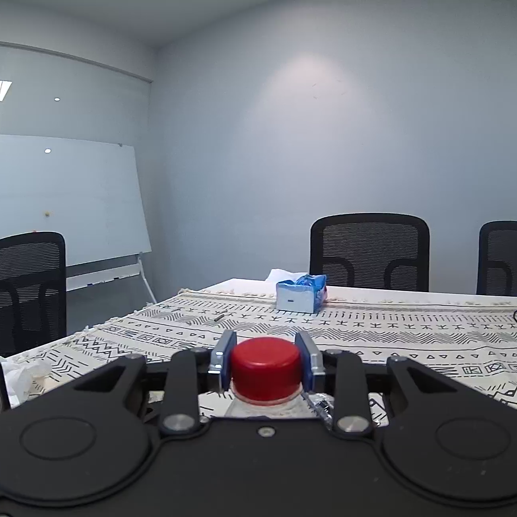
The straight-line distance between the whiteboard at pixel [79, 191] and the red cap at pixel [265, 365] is 2.107 m.
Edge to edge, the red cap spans 0.027 m.
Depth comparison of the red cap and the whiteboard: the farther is the whiteboard.
